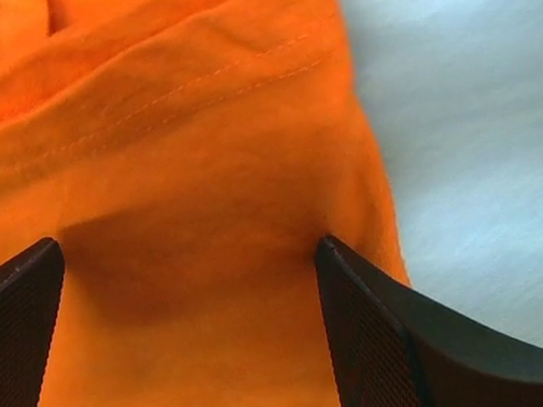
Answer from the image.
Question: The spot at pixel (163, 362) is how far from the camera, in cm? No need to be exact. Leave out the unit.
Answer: 16

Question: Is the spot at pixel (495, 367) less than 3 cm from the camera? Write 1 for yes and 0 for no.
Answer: 0

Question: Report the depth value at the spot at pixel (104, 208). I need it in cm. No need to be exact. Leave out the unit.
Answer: 15

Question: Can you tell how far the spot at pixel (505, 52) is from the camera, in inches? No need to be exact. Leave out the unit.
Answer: 6

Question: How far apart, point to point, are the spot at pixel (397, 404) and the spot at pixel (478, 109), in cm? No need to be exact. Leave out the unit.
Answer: 8

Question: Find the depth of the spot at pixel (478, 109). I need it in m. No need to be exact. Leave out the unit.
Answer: 0.15

